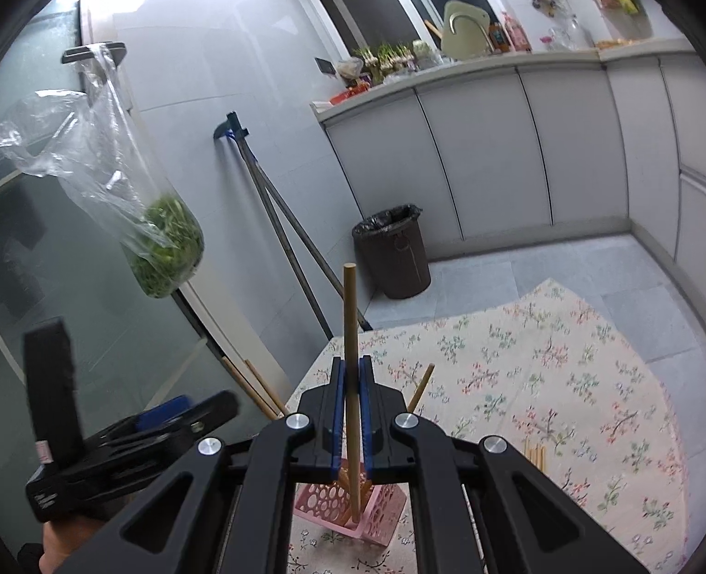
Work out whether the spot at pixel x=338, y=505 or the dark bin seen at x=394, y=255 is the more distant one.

the dark bin seen at x=394, y=255

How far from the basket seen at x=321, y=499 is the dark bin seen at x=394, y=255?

85.9 cm

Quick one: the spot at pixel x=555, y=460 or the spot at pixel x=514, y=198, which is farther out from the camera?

the spot at pixel x=514, y=198

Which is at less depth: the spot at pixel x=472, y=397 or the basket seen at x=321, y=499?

the basket seen at x=321, y=499

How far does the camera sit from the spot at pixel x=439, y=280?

111.3 cm

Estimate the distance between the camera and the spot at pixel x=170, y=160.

46.2 cm

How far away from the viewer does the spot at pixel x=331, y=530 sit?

24.2 cm

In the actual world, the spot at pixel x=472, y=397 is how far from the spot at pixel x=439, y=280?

82.1 cm

